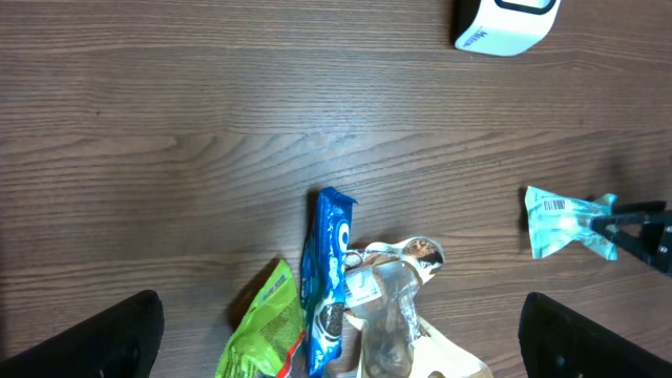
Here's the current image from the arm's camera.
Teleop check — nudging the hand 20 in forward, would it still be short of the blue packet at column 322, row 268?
no

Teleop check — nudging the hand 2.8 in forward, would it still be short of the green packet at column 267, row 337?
yes

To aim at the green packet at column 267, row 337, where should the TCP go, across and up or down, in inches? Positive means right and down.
-2.5, 7.4

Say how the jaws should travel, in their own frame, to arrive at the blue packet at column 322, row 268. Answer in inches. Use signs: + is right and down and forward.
-0.6, 5.7, 7.8

